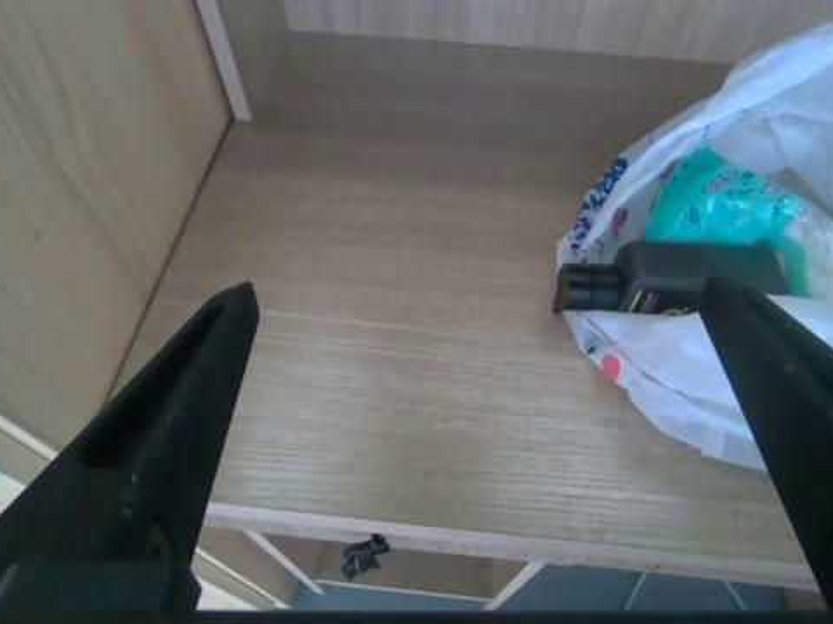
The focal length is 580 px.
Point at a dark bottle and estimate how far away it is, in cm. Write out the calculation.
Location: (656, 274)
Opposite edges: (558, 276), (785, 280)
Apparent size = √((785 - 558)² + (280 - 276)²) = 227 px
Actual size ≈ 12.7 cm
Depth = focal length × actual size / apparent size = 580 × 12.7 / 227 = 32.4 cm
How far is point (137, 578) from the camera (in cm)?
6.5
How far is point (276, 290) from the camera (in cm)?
37.9
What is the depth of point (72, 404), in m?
0.30
